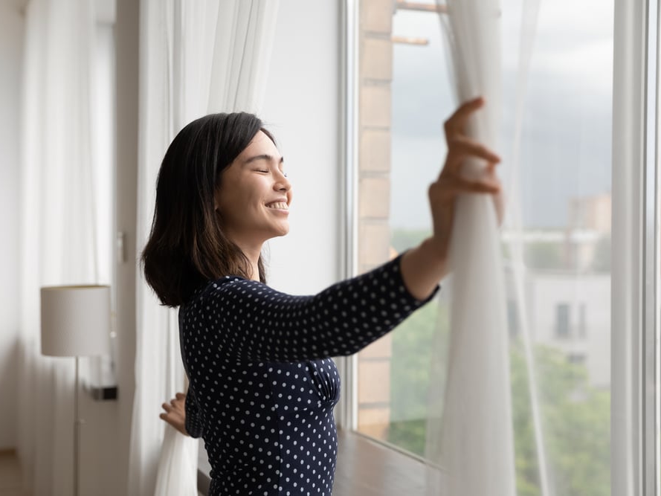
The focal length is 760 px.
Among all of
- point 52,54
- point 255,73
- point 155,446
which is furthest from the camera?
point 52,54

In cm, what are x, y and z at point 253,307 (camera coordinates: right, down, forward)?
(-10, 8, 103)

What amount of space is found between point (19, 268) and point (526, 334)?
5188 millimetres

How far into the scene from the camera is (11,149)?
567 centimetres

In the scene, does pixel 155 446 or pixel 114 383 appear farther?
pixel 114 383

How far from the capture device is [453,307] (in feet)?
3.20

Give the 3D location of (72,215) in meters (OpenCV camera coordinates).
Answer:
(-1.25, -0.16, 3.67)

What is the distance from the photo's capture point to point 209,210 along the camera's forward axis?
1316 millimetres

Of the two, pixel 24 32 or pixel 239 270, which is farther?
pixel 24 32

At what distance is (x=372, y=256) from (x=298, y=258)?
28cm

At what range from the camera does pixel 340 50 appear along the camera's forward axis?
2931 millimetres

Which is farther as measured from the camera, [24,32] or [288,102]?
[24,32]

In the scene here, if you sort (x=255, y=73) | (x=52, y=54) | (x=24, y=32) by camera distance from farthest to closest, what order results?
(x=24, y=32), (x=52, y=54), (x=255, y=73)

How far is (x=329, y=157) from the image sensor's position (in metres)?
2.92

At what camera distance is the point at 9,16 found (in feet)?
18.5

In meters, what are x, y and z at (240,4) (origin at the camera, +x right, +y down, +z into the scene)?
(-0.23, -0.63, 1.97)

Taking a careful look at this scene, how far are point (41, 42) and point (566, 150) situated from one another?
3922mm

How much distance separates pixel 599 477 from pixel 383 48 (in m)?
1.89

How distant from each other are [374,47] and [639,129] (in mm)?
1501

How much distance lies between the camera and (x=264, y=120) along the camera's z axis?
8.96ft

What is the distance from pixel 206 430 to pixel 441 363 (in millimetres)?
531

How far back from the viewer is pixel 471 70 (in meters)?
0.94

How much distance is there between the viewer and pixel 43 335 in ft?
9.93
